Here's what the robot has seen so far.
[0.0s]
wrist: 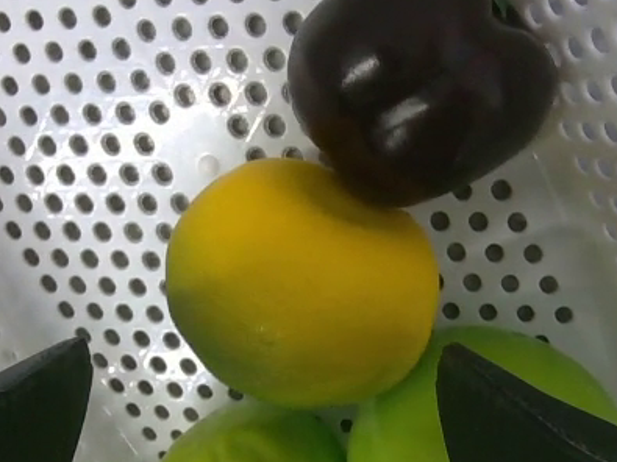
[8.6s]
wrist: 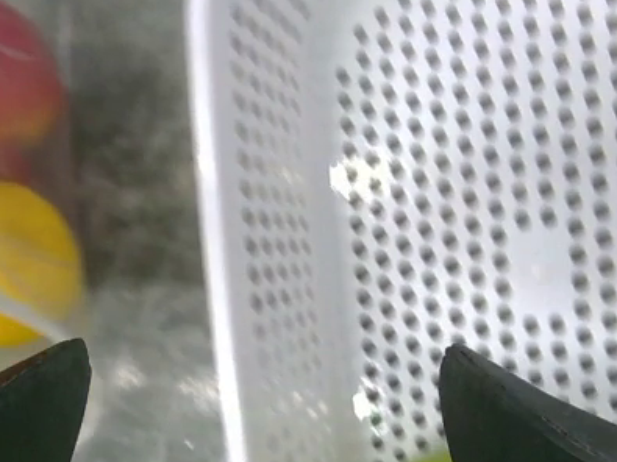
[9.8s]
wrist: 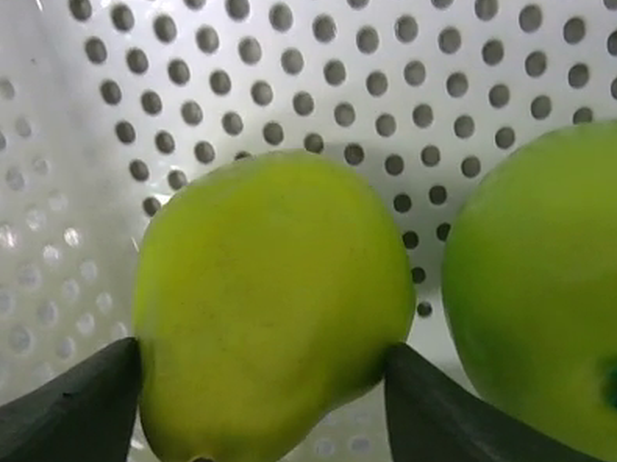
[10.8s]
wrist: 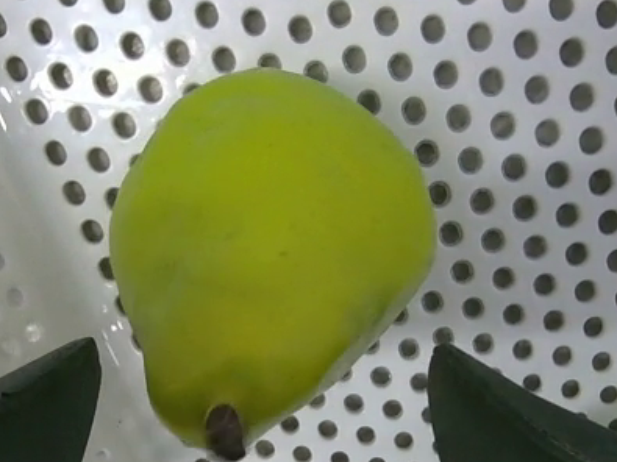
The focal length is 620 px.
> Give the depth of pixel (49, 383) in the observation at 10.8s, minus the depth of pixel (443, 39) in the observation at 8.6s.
-17.4 cm
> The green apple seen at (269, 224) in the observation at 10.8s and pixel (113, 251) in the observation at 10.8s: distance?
approx. 3.9 cm
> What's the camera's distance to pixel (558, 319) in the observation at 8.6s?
approx. 27.4 cm
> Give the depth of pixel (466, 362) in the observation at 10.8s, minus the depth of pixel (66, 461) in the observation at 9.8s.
2.9 cm
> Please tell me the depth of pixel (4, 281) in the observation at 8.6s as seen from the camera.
approx. 25.5 cm
